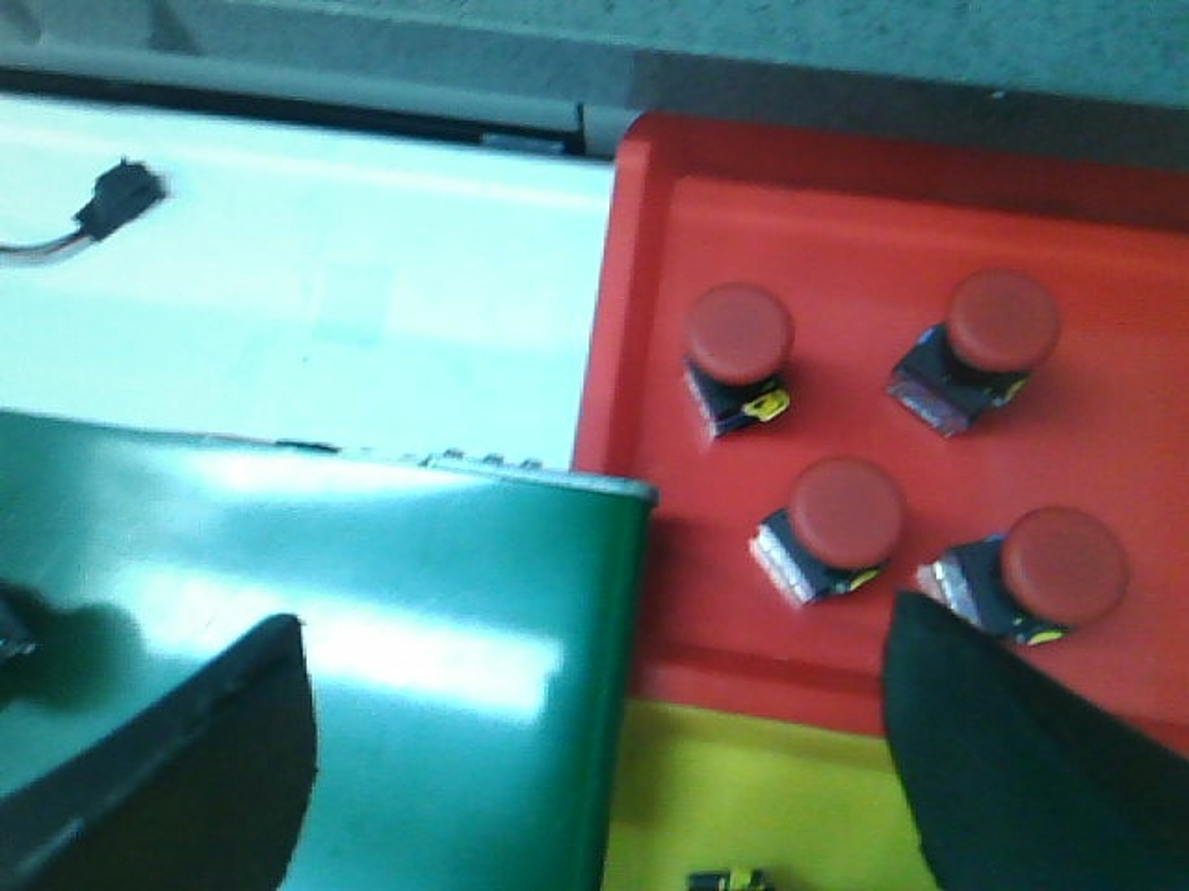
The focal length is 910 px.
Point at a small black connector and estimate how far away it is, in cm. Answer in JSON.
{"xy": [130, 190], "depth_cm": 42.3}
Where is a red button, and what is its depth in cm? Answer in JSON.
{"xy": [844, 505], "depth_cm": 30.0}
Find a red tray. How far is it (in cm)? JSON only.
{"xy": [861, 231], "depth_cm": 41.5}
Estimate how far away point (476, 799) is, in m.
0.29
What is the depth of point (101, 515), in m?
0.32
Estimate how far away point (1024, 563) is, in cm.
29.4
